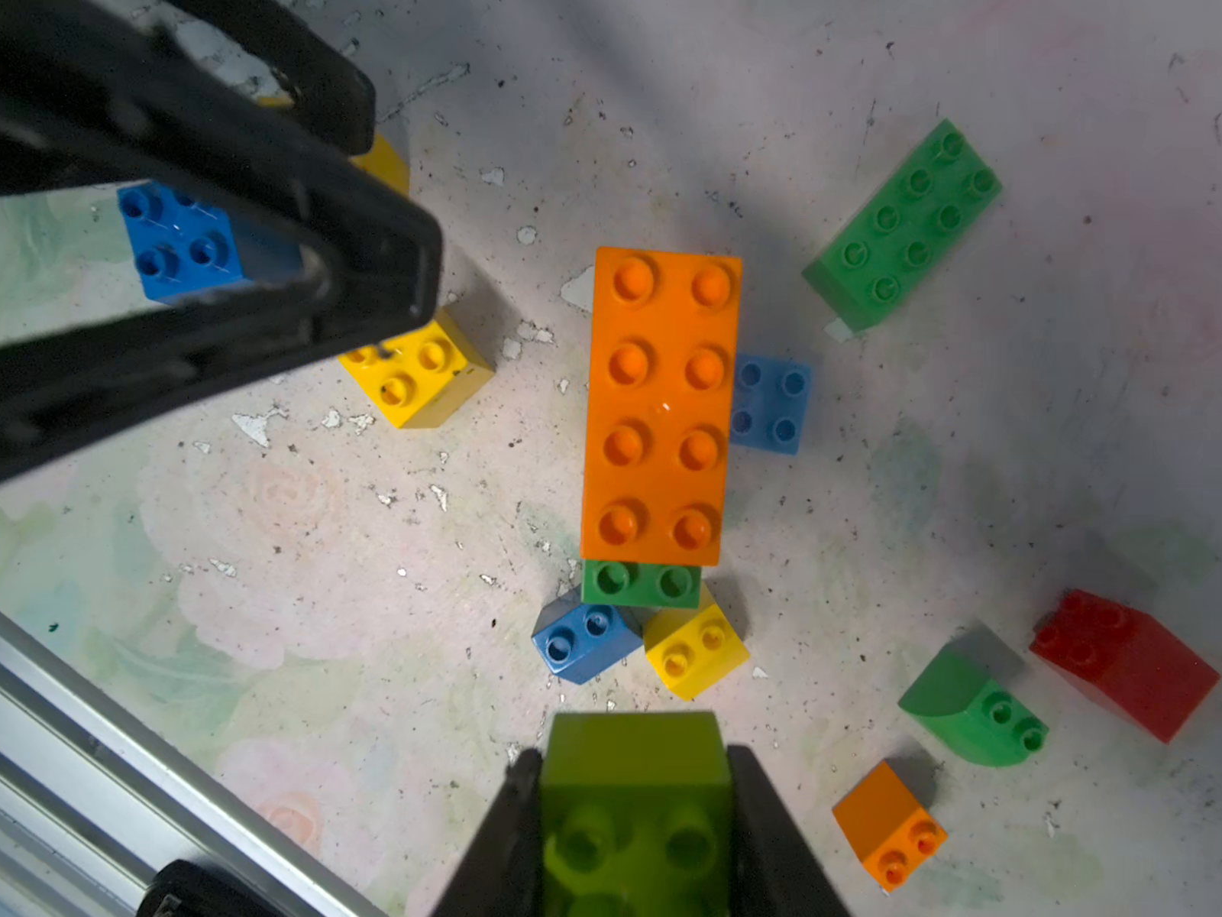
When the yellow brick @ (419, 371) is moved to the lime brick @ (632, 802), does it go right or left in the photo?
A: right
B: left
A: right
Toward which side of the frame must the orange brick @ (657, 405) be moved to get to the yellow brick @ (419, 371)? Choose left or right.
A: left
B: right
A: left
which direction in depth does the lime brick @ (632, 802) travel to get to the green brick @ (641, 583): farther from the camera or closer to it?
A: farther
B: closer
A: farther
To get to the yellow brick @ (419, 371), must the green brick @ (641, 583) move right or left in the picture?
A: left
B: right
A: left
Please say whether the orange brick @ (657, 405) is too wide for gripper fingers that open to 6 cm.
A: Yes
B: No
B: No
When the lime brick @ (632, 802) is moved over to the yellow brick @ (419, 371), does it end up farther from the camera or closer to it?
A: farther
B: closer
A: farther
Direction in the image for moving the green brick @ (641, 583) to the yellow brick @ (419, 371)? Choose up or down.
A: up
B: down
A: up
